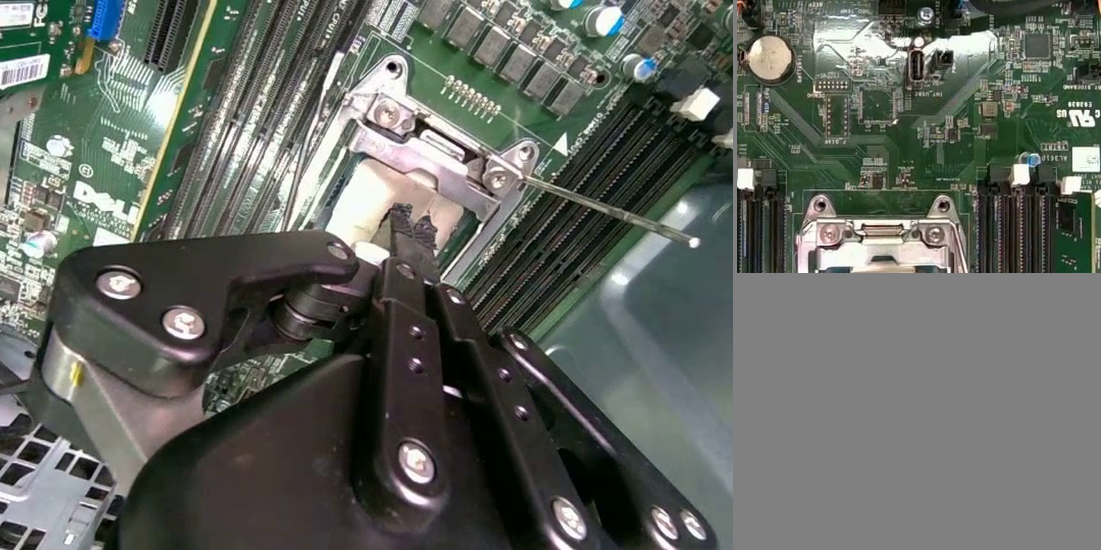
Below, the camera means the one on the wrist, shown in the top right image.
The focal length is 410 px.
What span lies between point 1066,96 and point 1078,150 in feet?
0.08

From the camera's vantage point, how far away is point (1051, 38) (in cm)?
20.1

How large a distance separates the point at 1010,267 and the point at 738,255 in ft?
0.40

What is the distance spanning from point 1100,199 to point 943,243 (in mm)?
76

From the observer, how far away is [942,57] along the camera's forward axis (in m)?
0.18

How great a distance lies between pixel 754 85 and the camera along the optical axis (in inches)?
7.06

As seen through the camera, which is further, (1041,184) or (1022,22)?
(1022,22)

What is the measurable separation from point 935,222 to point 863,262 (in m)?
0.04

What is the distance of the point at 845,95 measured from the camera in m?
0.18

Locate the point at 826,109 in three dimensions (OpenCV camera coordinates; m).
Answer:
(-0.043, -0.012, 0.183)

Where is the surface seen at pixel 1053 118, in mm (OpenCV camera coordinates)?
(61, -8, 197)

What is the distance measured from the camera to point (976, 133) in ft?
0.63

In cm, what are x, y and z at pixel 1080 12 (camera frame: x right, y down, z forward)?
(7.4, -5.7, 20.3)

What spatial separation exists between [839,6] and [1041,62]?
3.83 inches

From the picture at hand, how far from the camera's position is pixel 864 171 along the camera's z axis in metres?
0.18

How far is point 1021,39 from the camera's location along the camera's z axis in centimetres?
19.8

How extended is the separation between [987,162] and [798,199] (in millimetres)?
88

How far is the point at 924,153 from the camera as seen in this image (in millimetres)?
187

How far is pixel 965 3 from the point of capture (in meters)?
0.20
